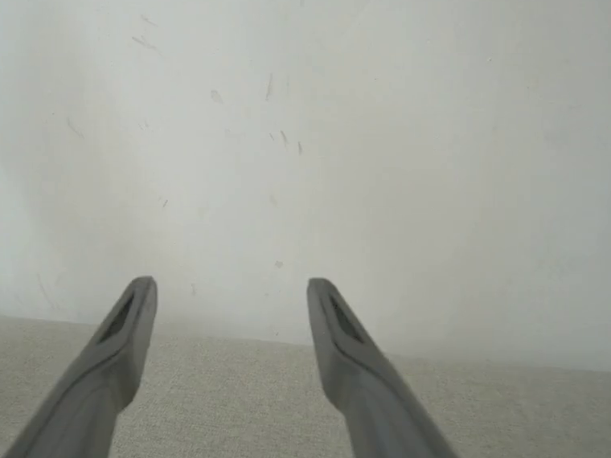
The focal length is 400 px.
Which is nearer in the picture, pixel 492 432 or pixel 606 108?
pixel 492 432

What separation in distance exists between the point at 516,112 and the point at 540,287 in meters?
0.200

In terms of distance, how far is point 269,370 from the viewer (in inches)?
14.67

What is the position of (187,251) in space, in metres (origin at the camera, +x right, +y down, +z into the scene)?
(-0.161, 0.030, 0.522)

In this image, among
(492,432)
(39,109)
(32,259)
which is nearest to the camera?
(492,432)

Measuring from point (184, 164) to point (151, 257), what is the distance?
0.486ft

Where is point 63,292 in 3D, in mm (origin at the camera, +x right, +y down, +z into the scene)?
(-382, 102, 571)

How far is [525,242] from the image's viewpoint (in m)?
0.478

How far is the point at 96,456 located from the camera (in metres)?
0.065

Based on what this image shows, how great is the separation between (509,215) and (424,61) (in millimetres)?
188

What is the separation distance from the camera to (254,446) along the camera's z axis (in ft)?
0.920

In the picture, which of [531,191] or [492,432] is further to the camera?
[531,191]

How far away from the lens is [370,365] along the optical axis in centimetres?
7.8

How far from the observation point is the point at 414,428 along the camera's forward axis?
2.57 inches

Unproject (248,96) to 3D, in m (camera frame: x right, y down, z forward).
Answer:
(-0.065, -0.149, 0.444)

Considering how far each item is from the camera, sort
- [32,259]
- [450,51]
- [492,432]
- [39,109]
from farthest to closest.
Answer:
[32,259] → [39,109] → [450,51] → [492,432]

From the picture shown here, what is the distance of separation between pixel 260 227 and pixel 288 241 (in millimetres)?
39

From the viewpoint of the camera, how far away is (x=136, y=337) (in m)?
0.085

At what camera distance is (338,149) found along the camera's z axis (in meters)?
0.457

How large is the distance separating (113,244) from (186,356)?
0.771ft

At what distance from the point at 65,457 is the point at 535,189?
48.9 centimetres

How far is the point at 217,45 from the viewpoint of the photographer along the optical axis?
0.427m

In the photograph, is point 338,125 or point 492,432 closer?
point 492,432
